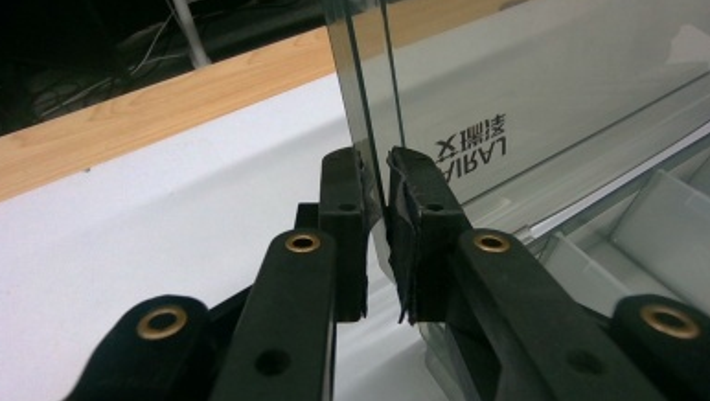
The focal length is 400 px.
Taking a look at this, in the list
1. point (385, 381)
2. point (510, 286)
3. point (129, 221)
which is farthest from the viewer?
point (129, 221)

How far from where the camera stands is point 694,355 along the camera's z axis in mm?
55

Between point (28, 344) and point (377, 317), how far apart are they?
13.6 cm

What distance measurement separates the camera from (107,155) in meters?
0.252

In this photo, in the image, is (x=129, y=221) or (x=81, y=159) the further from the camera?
(x=81, y=159)

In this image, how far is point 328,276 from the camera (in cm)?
6.7

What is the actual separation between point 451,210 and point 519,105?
0.214 ft

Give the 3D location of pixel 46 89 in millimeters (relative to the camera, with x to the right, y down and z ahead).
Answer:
(-1191, -430, 1506)

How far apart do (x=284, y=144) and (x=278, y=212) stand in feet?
0.157

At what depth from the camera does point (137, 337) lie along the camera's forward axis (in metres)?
0.057

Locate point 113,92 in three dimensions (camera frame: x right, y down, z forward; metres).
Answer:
(-0.904, -0.402, 1.464)

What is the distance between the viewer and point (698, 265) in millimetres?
138

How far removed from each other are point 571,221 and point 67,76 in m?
1.781

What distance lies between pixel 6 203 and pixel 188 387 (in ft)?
0.715

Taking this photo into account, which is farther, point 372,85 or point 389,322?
point 389,322

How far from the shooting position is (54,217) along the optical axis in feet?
0.638

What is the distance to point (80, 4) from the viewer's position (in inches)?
44.93

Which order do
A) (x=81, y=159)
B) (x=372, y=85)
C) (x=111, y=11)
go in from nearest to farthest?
(x=372, y=85), (x=81, y=159), (x=111, y=11)

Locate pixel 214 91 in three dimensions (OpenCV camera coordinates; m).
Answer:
(-0.104, -0.081, 0.293)

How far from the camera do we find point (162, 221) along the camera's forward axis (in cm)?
18.9

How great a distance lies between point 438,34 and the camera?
0.326 ft

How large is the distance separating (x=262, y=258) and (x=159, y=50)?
5.798 ft

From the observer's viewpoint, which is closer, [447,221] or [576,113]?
[447,221]
